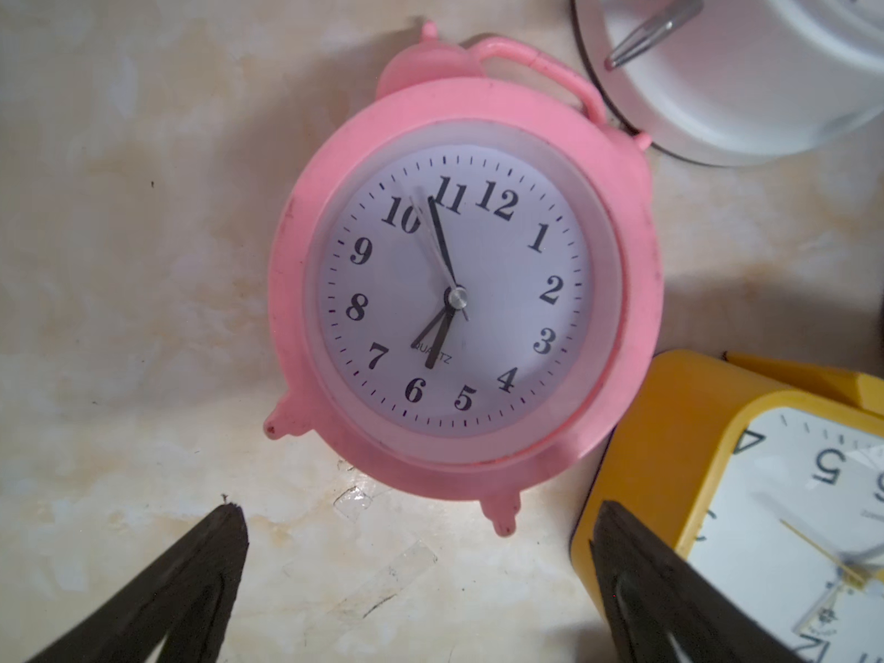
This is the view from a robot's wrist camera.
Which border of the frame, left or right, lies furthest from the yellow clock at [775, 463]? left
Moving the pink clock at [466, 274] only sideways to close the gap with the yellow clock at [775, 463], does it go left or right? right
